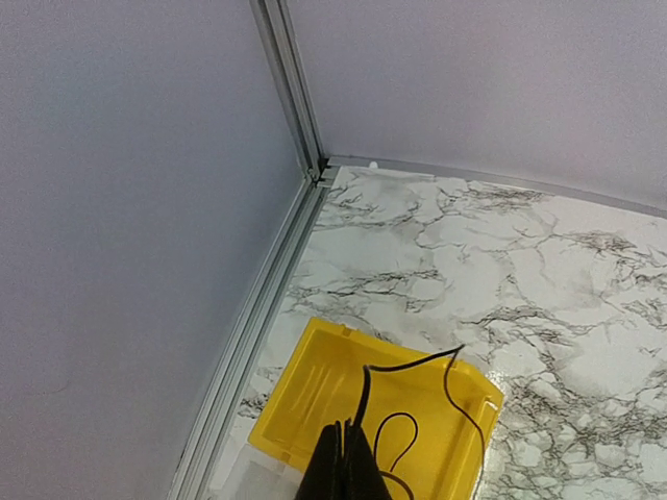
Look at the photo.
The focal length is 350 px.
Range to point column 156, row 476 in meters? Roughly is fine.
0.31m
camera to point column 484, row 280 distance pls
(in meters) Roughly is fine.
0.37m
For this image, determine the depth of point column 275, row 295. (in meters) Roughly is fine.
0.42m
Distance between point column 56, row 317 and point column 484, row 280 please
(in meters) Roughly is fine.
0.41m
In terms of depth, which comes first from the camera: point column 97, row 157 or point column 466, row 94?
point column 97, row 157
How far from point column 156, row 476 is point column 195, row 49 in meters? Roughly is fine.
0.45m
